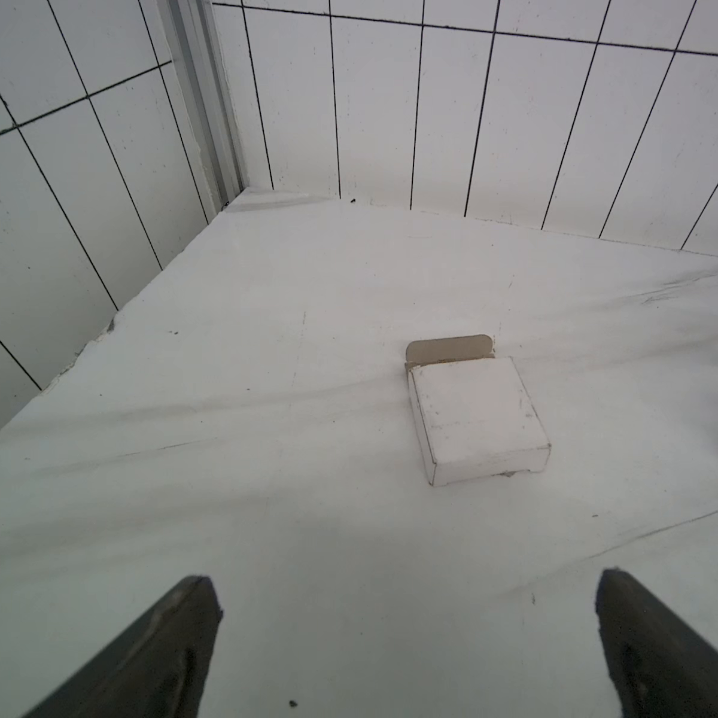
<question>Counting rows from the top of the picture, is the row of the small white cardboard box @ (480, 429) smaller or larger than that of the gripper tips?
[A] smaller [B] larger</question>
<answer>[A] smaller</answer>
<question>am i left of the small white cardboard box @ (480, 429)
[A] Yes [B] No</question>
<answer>[A] Yes</answer>
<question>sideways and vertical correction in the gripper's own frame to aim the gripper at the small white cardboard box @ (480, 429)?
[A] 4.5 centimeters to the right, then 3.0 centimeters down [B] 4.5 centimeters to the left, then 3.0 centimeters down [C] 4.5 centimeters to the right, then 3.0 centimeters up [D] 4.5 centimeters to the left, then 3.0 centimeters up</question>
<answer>[A] 4.5 centimeters to the right, then 3.0 centimeters down</answer>
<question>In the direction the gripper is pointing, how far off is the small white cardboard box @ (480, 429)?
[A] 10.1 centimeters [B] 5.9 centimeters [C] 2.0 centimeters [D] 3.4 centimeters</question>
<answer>[A] 10.1 centimeters</answer>
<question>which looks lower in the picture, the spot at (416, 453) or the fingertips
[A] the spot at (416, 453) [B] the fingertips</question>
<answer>[B] the fingertips</answer>
